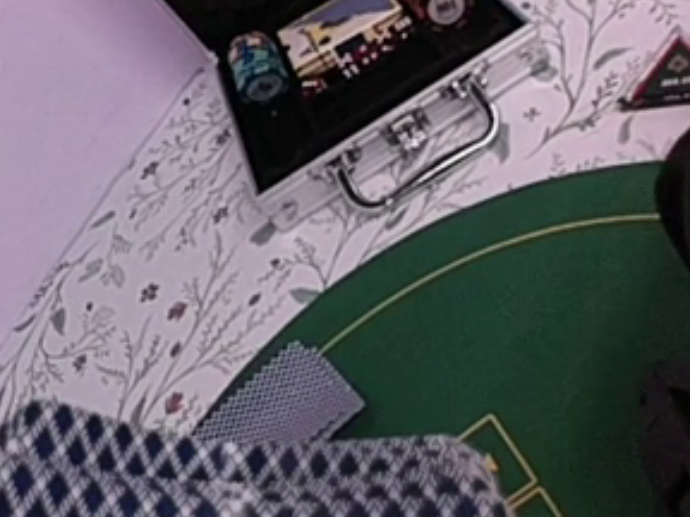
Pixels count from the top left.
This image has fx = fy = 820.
Range to the spot at pixel column 437, row 429? A rough figure will do. -> 37 cm
The spot at pixel column 573, row 324 — depth? A rough figure will do. -> 37 cm
Any idea how far the spot at pixel column 537, row 75 is from the spot at pixel column 360, row 49? A rough figure will do. -> 14 cm
Between the spot at pixel column 418, row 5 and the spot at pixel column 80, row 161, how far is it? A rough figure will do. -> 31 cm
Compute the depth of the spot at pixel column 382, row 75 in camera coordinates. A rough figure will do. -> 54 cm
how far is it the spot at pixel column 382, row 75 to the spot at pixel column 573, row 324
A rough figure will do. -> 24 cm
What's the depth to the spot at pixel column 418, row 5? A rough figure will do. -> 55 cm
What's the z-distance of the spot at pixel column 80, row 161 from the camera? A rough figure will do. -> 66 cm
